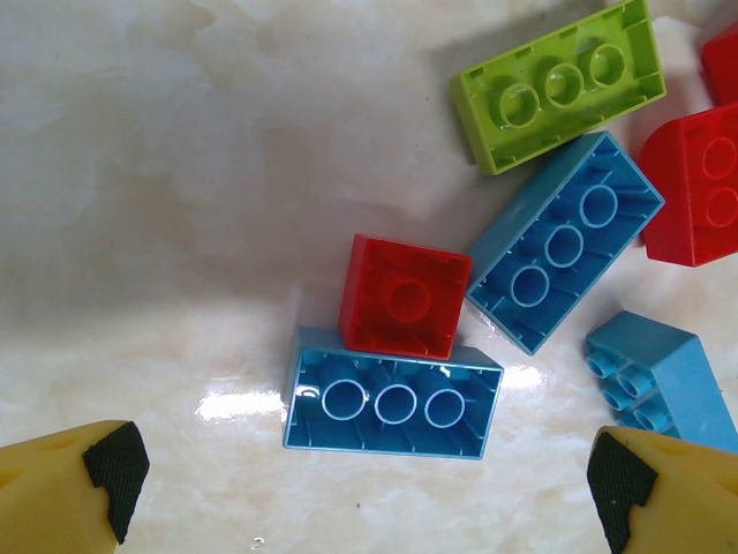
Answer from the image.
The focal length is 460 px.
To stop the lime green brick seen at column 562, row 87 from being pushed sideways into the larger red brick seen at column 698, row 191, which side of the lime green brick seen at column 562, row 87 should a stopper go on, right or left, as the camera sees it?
Right
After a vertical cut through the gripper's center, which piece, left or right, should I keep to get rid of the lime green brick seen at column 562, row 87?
Left
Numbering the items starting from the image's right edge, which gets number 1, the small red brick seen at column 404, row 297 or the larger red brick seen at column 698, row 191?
The larger red brick
